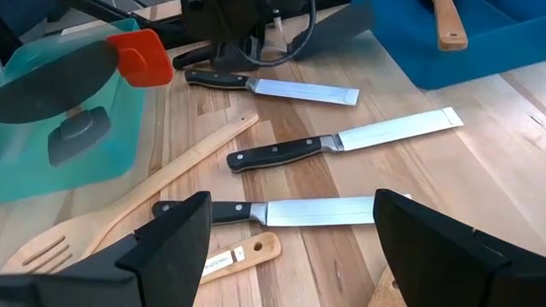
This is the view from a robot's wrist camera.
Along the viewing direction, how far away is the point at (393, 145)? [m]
0.329 m.

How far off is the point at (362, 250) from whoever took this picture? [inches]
10.5 in.

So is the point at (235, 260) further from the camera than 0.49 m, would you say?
No.

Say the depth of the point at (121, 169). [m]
0.358 m.

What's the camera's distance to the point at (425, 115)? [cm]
34.0 cm.

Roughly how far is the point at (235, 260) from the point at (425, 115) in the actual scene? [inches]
9.6 in.

